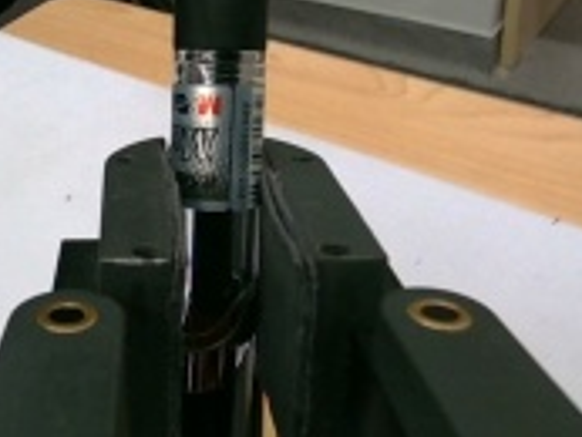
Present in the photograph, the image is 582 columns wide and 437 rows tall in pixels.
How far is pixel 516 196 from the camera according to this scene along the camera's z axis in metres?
0.35

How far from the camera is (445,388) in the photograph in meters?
0.07

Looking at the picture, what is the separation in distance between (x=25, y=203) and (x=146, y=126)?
3.07 inches

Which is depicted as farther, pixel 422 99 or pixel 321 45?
pixel 321 45

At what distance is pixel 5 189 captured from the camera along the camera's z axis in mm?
343

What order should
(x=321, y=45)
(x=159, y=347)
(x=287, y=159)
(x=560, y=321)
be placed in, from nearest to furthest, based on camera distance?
1. (x=159, y=347)
2. (x=287, y=159)
3. (x=560, y=321)
4. (x=321, y=45)

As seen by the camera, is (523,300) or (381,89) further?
(381,89)

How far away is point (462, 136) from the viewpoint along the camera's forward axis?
1.270 ft

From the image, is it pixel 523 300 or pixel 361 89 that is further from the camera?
pixel 361 89

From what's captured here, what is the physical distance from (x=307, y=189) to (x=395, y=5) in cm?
152.4

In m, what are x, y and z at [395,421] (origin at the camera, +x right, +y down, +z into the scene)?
(0.010, 0.019, 0.076)

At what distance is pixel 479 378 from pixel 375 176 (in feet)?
0.89

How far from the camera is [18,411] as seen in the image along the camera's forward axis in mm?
57

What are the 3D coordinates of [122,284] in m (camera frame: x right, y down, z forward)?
(-0.017, 0.007, 0.075)

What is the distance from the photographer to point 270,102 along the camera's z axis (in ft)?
1.38

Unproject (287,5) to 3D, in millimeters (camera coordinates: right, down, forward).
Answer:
(-8, -486, 1660)

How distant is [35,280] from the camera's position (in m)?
0.30

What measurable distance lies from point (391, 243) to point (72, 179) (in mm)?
153

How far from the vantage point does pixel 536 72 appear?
1.50m

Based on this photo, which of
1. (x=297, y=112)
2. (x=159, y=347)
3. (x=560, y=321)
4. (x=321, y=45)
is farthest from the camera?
(x=321, y=45)

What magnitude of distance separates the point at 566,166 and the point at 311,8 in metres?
1.35

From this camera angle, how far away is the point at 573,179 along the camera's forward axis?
0.36 m

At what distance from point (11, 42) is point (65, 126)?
4.63 inches
